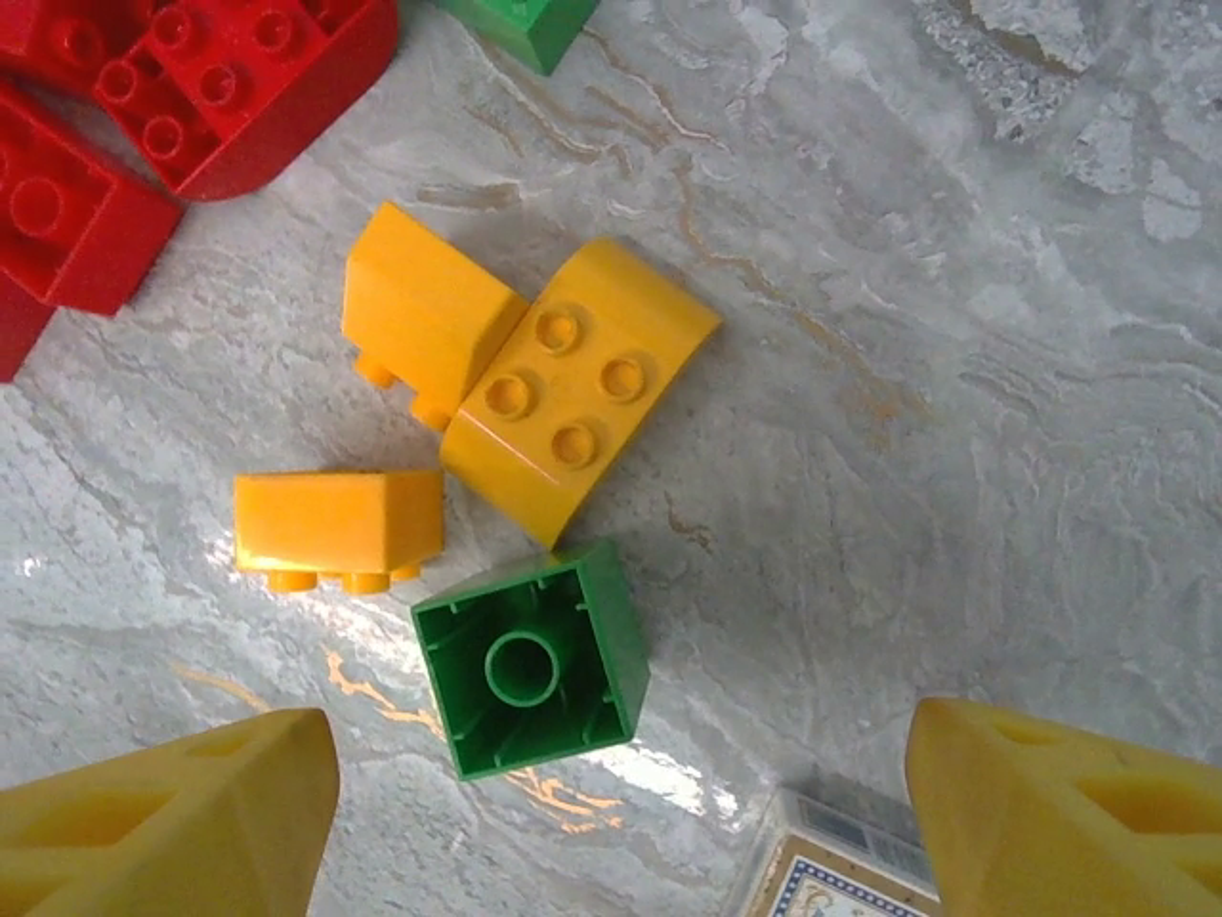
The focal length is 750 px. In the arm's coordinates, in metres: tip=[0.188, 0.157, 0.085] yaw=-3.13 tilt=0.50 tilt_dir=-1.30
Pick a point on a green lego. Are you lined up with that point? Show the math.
Green lego: at (531, 644)
Spot straight below the gripper: (665, 630)
Error right in the image ≈ -0.023 m
Error up in the image ≈ 0.002 m
Image right, in the arm's axes = (cos(yaw), sin(yaw)) = (cos(-3.13), sin(-3.13)) = (-1.000, -0.012)
Image up, in the arm's axes = (-sin(yaw), cos(yaw)) = (0.012, -1.000)
Move = error right × image right + error up × image up = -0.023 × (-1.000, -0.012) + 0.002 × (0.012, -1.000) = (0.023, -0.002) m
Goal = tip + move = (0.188, 0.157) + (0.023, -0.002) = (0.211, 0.155) m
Length of the move = √(0.023² + (-0.002)²) = 0.023 m
Lined up (within 0.02 m)? 0.023 ≥ 0.02, so no
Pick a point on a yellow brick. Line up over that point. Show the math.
Yellow brick: at (608, 335)
Spot straight below the gripper: (665, 630)
Error right in the image ≈ -0.008 m
Error up in the image ≈ 0.061 m
Image right, in the arm's axes = (cos(yaw), sin(yaw)) = (cos(-3.13), sin(-3.13)) = (-1.000, -0.012)
Image up, in the arm's axes = (-sin(yaw), cos(yaw)) = (0.012, -1.000)
Move = error right × image right + error up × image up = -0.008 × (-1.000, -0.012) + 0.061 × (0.012, -1.000) = (0.009, -0.061) m
Goal = tip + move = (0.188, 0.157) + (0.009, -0.061) = (0.197, 0.096) m
Length of the move = √(0.009² + (-0.061)²) = 0.062 m
Lined up before the move (within 0.02 m)? 0.062 ≥ 0.02, so no
